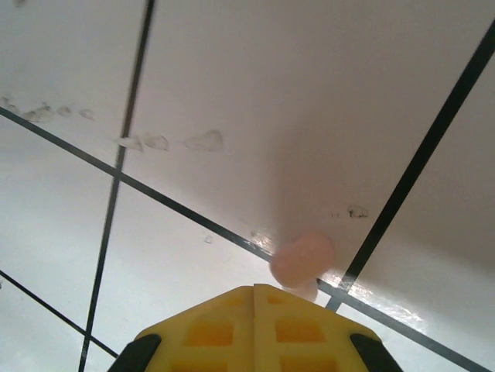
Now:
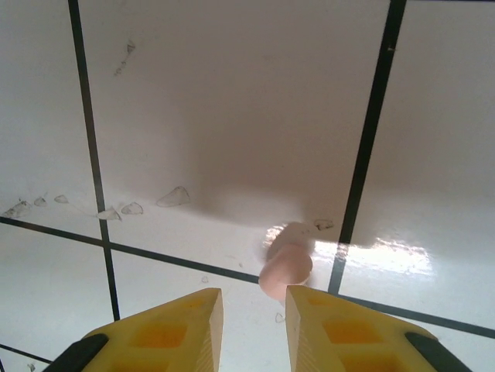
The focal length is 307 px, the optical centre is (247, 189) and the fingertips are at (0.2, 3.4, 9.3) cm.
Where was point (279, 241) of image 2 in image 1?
[304, 220]
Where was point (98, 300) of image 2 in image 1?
[89, 232]
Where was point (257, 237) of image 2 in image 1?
[280, 208]
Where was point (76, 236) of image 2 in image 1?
[89, 158]
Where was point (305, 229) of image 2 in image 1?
[336, 212]
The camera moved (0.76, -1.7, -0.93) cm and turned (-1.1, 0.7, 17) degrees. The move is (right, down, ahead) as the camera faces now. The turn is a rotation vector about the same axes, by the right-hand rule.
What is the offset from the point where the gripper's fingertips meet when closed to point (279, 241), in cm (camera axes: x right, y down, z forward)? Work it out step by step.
In image 1: (304, 220)
Lens distortion: small
With the camera's turn undone = (304, 220) rotated by (1.1, -0.7, -17) degrees = (306, 197)
Disparity in y = 197 - 241 = -44 px
Pixels from centre = 197 - 189 = 8 px
Depth = (focal length * move down - pixels from centre * move ahead) / disparity = (307 * (-1.7) - 8 * (-0.93)) / (-44) = (-521.9 - (-7.44)) / (-44) = -514.46 / (-44) = 11.7 cm
Right of the camera = (x - centre x) * depth / focal length = (279 - 247) * 11.7 / 307 = 1.2 cm
Down from the camera = (y - centre y) * depth / focal length = (241 - 189) * 11.7 / 307 = 2.0 cm
Offset = (right, down, depth) - fingertips = (1.2, 2.0, 11.7) - (0.2, 3.4, 9.3) = (1.0, -1.4, 2.4) cm
Would the fingertips close on that exact spot? no
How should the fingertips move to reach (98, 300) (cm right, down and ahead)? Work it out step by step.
In image 1: (89, 232)
Lens distortion: small
With the camera's turn undone = (89, 232) rotated by (1.1, -0.7, -17) degrees = (104, 271)
Disparity in y = 271 - 300 = -29 px
Pixels from centre = 271 - 189 = 82 px
Depth = (focal length * move down - pixels from centre * move ahead) / disparity = (307 * (-1.7) - 82 * (-0.93)) / (-29) = (-521.9 - (-76.26)) / (-29) = -445.64 / (-29) = 15.4 cm
Right of the camera = (x - centre x) * depth / focal length = (98 - 247) * 15.4 / 307 = -7.5 cm
Down from the camera = (y - centre y) * depth / focal length = (300 - 189) * 15.4 / 307 = 5.6 cm
Offset = (right, down, depth) - fingertips = (-7.5, 5.6, 15.4) - (0.2, 3.4, 9.3) = (-7.7, 2.2, 6.1) cm
Would the fingertips close on that exact spot? no
